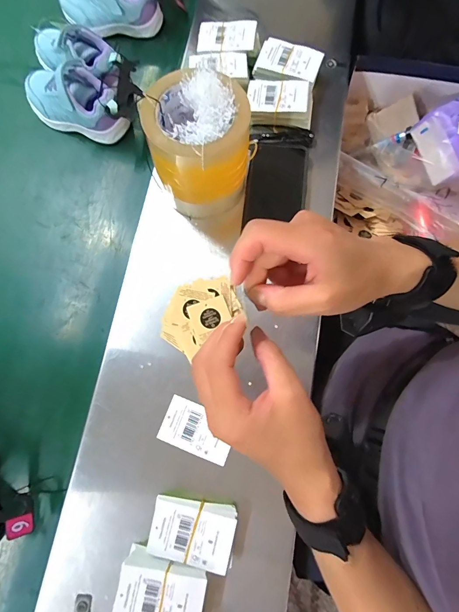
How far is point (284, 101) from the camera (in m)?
0.420
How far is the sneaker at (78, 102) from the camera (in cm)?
45.2
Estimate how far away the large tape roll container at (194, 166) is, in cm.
36.1
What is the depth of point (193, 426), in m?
0.349
